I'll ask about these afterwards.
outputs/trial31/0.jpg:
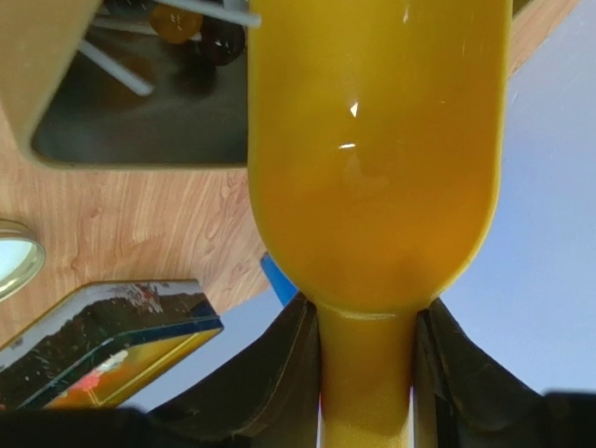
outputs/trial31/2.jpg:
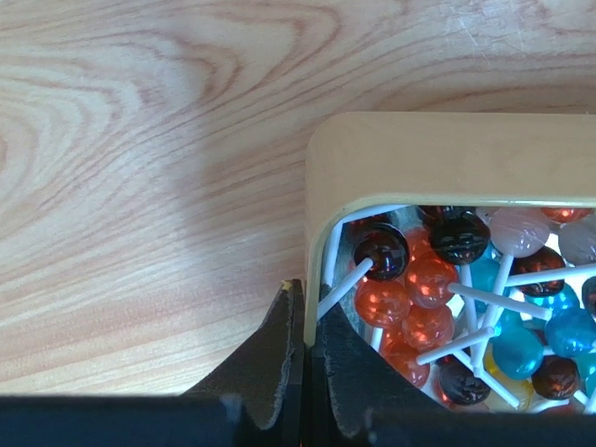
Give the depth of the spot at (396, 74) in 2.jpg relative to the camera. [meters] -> 0.152 m, roughly.
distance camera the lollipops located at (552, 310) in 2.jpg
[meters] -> It's about 0.155 m away.
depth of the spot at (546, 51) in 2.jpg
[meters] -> That's 0.151 m.
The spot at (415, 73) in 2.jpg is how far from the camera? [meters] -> Roughly 0.152 m.
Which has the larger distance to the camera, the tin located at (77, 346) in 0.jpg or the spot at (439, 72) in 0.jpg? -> The tin located at (77, 346) in 0.jpg is deeper.
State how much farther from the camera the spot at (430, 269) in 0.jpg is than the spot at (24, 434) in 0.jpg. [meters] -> 0.077 m behind.
